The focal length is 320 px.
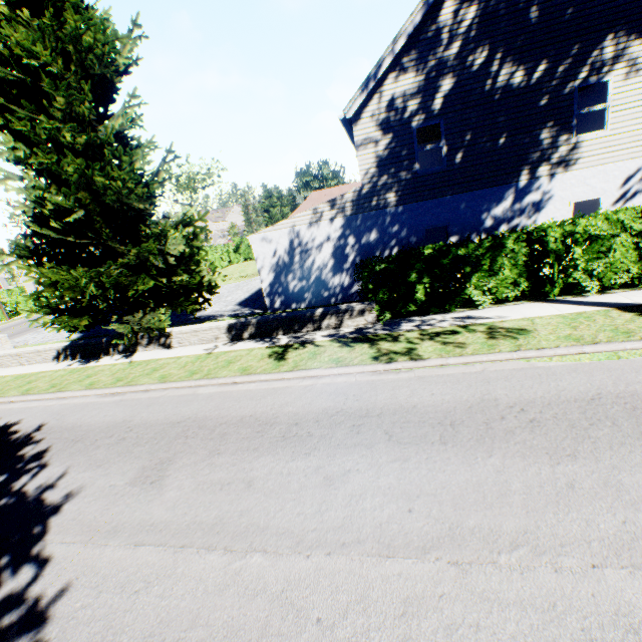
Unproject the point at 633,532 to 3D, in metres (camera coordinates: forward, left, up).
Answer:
(3.37, -3.28, -2.21)

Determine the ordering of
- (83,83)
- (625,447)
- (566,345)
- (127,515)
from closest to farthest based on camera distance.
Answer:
(625,447) → (127,515) → (566,345) → (83,83)

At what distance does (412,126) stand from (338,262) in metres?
5.51

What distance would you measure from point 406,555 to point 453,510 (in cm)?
84

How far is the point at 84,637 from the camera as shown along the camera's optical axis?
3424 millimetres

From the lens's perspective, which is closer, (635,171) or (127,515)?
(127,515)

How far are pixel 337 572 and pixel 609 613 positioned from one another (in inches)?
97.0

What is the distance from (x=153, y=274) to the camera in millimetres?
11148

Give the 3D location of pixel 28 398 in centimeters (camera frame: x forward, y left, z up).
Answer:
(1022, 931, -247)

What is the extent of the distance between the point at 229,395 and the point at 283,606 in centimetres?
512

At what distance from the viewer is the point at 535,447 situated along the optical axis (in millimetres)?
4637

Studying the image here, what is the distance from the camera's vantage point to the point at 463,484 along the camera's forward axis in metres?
4.30

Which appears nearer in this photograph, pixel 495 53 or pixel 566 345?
pixel 566 345

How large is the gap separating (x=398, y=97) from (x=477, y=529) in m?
12.7

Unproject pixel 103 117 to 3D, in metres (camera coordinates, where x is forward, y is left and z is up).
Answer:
(11.29, 7.64, 7.14)

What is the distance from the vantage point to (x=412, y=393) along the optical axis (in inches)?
257

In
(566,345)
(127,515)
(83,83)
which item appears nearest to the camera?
(127,515)

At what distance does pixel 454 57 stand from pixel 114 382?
49.6ft

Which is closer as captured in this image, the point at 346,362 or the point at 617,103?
the point at 346,362

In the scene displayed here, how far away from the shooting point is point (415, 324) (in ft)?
32.0

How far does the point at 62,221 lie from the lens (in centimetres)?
1068

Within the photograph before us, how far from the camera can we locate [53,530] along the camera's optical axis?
4918 millimetres

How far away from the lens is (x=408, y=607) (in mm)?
3123
